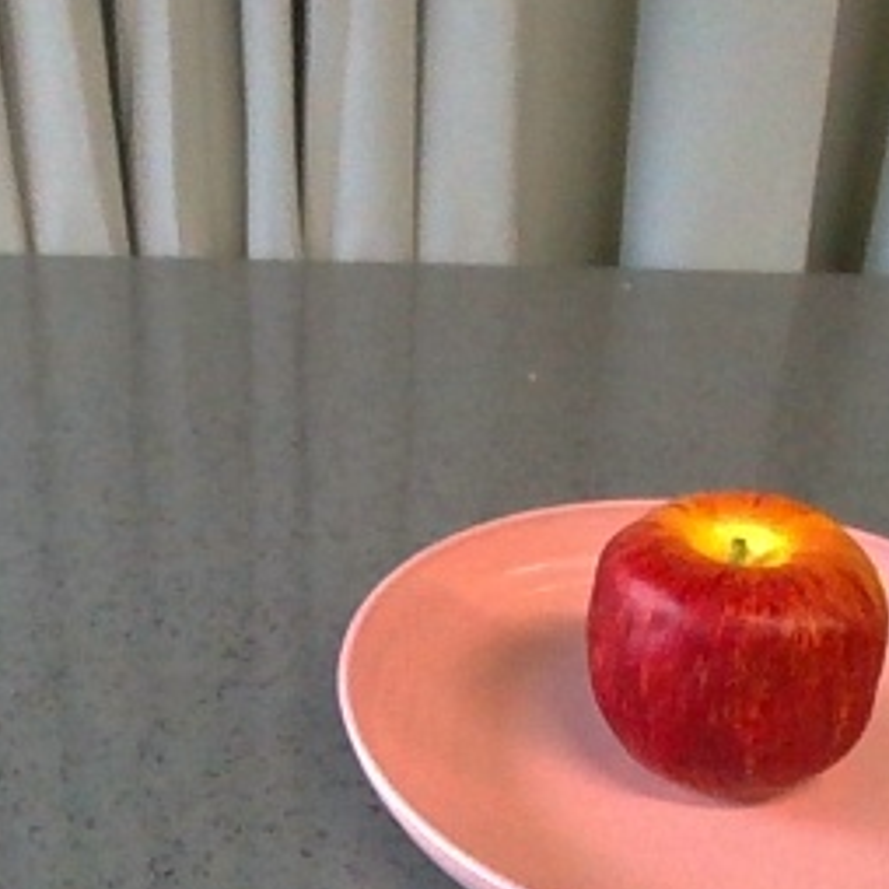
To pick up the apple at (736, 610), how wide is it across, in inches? 2.7 in
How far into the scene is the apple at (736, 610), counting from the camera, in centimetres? 31.0 cm
